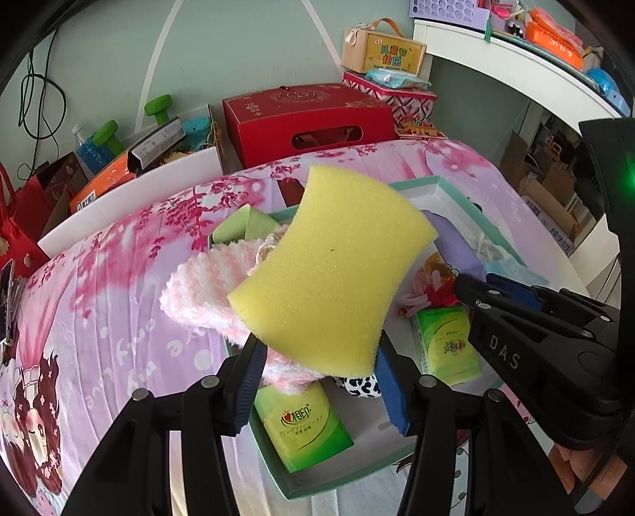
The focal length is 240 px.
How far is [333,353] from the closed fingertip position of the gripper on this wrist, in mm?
29

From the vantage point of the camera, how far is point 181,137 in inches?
14.99

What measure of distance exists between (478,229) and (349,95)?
1.437ft

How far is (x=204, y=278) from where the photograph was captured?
17.1 centimetres

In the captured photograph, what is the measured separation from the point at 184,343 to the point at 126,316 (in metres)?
0.085

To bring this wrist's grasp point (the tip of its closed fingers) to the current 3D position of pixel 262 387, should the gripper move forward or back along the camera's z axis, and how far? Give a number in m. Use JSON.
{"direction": "forward", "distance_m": 0.019}

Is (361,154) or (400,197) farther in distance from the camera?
(361,154)

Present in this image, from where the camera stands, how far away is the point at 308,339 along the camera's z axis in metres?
0.103

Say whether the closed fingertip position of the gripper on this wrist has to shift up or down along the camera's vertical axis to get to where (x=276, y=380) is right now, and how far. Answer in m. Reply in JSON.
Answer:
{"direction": "down", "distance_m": 0.029}

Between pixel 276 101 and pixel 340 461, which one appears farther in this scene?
pixel 276 101

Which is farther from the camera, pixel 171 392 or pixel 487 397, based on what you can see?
pixel 171 392

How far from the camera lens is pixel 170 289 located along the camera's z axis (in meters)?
0.181

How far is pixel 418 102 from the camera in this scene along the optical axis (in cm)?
48.1

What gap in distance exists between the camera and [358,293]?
0.107 m

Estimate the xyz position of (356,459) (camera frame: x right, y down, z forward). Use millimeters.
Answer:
(29, 135, 137)

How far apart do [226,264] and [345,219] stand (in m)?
0.109

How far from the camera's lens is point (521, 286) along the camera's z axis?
12.1 cm

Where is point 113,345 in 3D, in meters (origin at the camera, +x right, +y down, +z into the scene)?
(-0.209, 0.075, 0.177)

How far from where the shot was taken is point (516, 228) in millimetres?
263

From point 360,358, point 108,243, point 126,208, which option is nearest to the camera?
point 360,358

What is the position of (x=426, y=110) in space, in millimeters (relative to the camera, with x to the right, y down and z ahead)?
(301, -446, 512)

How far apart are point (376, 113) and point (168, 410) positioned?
0.554m

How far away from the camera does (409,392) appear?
0.072 m

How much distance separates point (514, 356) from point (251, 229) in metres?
0.215

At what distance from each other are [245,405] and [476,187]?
0.409 m

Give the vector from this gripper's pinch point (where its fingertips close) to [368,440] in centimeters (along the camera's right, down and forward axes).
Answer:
(3.8, 8.7, 1.4)

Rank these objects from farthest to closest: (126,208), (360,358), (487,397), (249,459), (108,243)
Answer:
(126,208) → (108,243) → (249,459) → (360,358) → (487,397)
